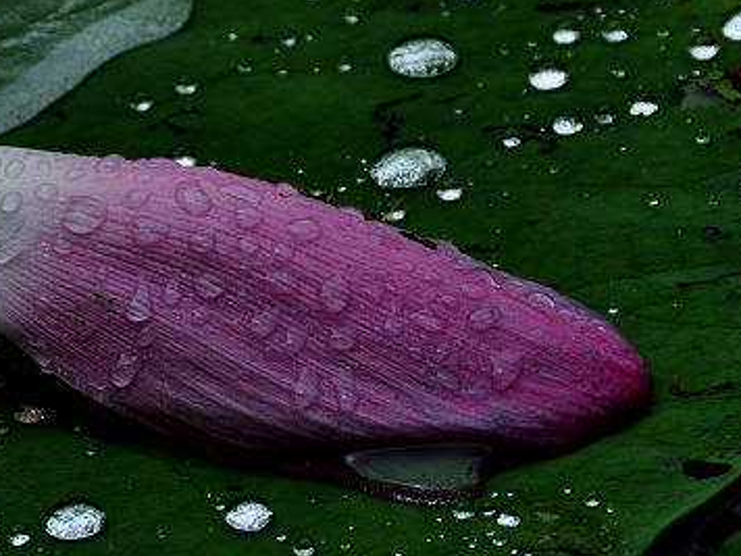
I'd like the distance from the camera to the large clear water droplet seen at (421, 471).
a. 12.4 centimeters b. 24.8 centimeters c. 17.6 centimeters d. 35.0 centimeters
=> d. 35.0 centimeters
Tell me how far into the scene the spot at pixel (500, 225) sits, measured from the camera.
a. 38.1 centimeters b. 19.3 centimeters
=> a. 38.1 centimeters
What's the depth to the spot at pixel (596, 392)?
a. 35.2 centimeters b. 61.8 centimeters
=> a. 35.2 centimeters
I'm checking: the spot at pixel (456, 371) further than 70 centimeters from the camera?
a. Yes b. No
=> b. No
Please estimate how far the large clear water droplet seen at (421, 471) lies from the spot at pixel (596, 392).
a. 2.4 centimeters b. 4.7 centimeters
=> a. 2.4 centimeters
